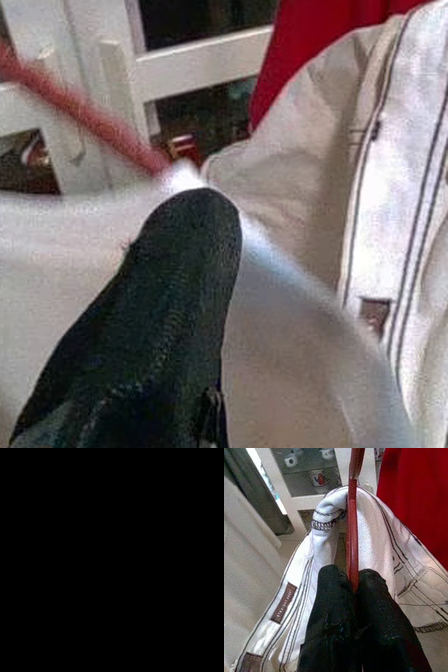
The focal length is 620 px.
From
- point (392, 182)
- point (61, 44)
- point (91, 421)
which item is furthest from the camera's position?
point (61, 44)

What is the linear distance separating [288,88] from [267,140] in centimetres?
3.0

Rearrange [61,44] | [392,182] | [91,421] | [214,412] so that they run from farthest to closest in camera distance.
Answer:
[61,44] > [392,182] > [214,412] > [91,421]

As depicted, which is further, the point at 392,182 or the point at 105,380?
the point at 392,182

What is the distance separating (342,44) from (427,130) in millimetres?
79

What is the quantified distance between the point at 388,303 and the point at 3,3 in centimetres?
55.1

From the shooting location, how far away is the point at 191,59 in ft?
2.55

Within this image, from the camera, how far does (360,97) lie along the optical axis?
270mm

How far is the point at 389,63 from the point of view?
0.842 feet

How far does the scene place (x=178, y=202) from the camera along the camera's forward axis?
9.8 cm

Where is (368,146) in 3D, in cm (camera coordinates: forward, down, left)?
(25.4, -3.3, -6.1)

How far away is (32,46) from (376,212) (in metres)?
0.54

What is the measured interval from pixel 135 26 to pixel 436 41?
0.56 m

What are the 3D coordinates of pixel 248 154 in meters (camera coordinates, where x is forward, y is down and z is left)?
(0.336, -0.038, -0.014)

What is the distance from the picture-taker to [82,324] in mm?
74

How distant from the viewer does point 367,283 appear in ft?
0.82

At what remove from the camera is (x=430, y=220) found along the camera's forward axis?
0.24 m

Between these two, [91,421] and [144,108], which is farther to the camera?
[144,108]

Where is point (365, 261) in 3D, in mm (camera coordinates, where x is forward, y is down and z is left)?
(251, 15, -58)

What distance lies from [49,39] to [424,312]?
56.5 cm

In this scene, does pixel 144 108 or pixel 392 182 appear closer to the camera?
pixel 392 182

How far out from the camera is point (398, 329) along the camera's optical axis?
0.25m

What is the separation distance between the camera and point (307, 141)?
0.31 metres
